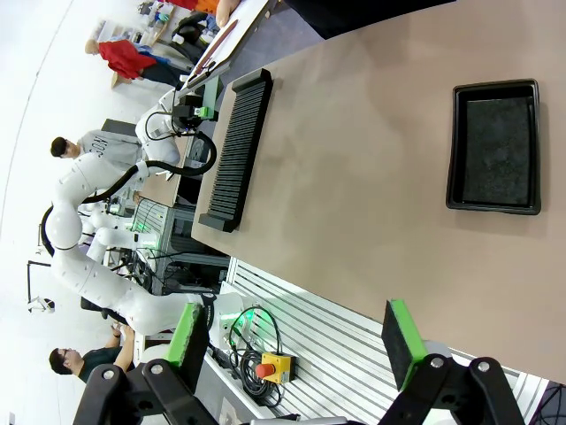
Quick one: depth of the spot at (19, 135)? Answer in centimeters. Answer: 330 centimeters
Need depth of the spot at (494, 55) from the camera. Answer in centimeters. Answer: 38 centimeters
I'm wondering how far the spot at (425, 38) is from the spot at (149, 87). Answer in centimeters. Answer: 497 centimeters
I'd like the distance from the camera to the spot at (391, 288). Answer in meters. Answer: 0.48 meters
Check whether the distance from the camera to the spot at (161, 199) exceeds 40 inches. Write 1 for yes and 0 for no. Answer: 1
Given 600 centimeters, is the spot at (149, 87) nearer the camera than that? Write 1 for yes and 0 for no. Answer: 1
